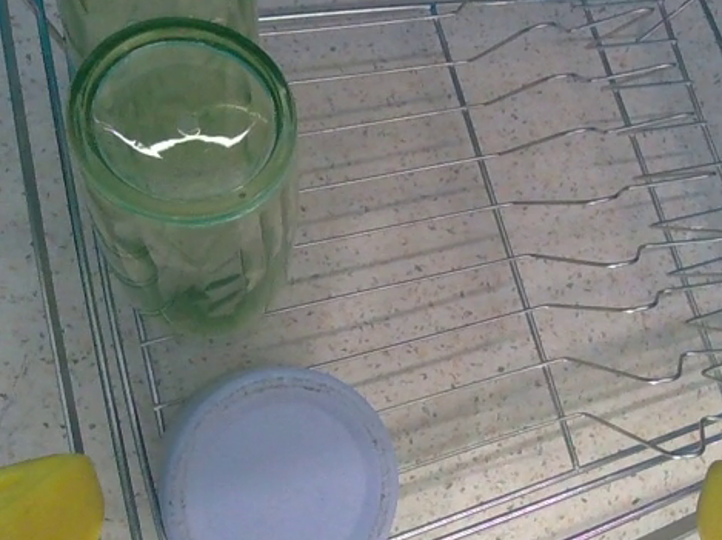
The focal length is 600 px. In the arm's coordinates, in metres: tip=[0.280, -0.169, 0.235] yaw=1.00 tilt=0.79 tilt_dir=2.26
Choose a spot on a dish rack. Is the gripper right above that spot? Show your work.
Dish rack: pixel (530, 271)
Where the gripper would land: (308, 465)
Error right in the image ≈ 0.149 m
Error up in the image ≈ 0.105 m
Image right, in the arm's axes = (cos(yaw), sin(yaw)) = (cos(1.00), sin(1.00)) = (0.540, 0.841)
Image up, in the arm's axes = (-sin(yaw), cos(yaw)) = (-0.841, 0.540)
Move = error right × image right + error up × image up = 0.149 × (0.540, 0.841) + 0.105 × (-0.841, 0.540) = (-0.008, 0.182) m
Target = tip + move = (0.280, -0.169) + (-0.008, 0.182) = (0.272, 0.013) m
Length of the move = √((-0.008)² + 0.182²) = 0.182 m
Lined up (within 0.02 m)? 0.182 ≥ 0.02, so no
